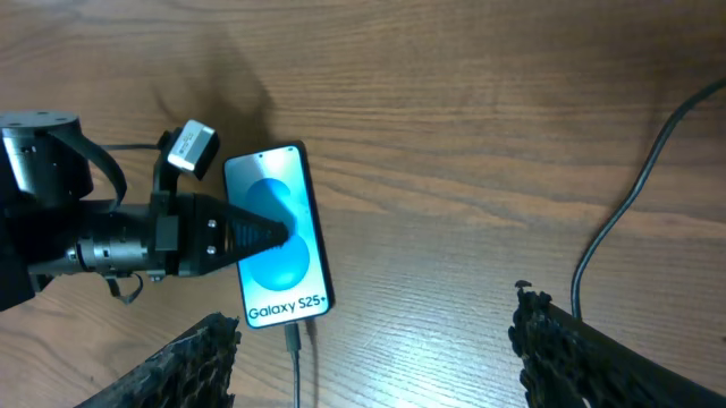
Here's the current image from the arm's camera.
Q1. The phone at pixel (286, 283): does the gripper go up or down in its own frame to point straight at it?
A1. It's down in the gripper's frame.

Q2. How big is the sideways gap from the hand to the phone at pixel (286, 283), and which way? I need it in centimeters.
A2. For the phone: 6.7 cm left.

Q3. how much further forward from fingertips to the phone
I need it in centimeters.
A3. That'd be 19.7 cm.

